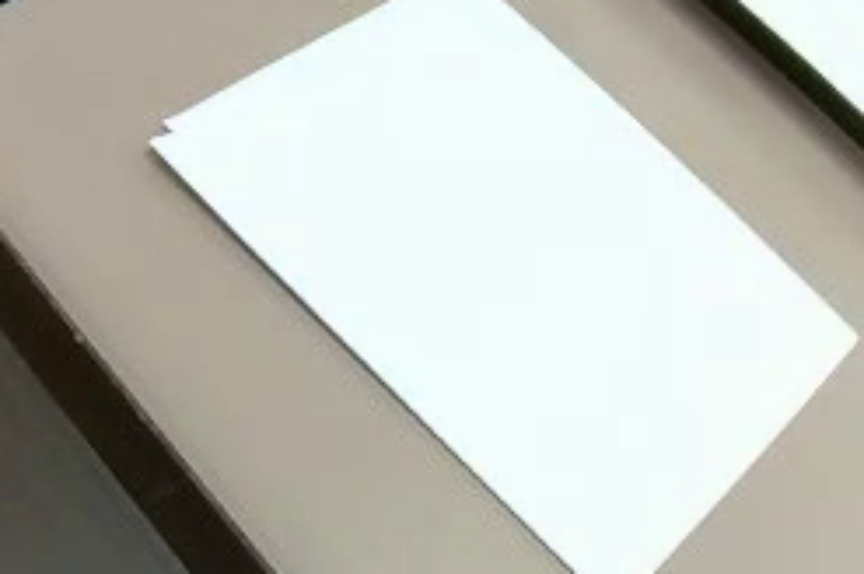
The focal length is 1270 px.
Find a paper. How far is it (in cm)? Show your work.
Position in the image: (445, 190)
Endpoints: (310, 47), (740, 478)
Size in pixels = √((740 - 310)² + (478 - 47)²) = 609 px
Physical size ≈ 29.9 cm
Depth = focal length × physical size / size in pixels = 1270 × 29.9 / 609 = 62.4 cm
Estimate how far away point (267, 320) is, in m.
0.548
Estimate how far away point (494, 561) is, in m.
0.518
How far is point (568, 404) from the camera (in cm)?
55.7
